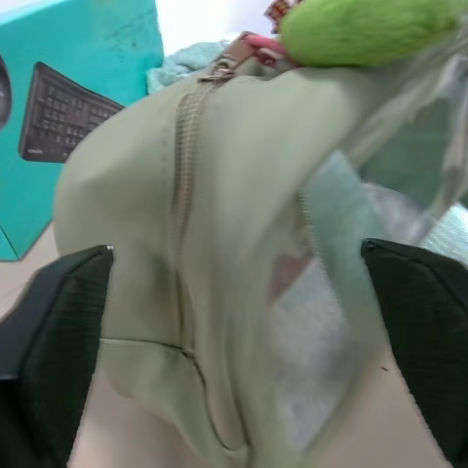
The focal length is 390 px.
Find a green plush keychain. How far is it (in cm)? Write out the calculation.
Position in the image: (325, 33)
Endpoints: (280, 33), (448, 33)
Span in the image = 448 − 280 = 168 px
Actual span ≈ 4.3 cm
Distance = focal length × actual span ÷ span in the image = 390 × 4.3 ÷ 168 = 10.0 cm
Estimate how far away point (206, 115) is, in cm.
10.4
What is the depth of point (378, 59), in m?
0.10
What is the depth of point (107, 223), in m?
0.11
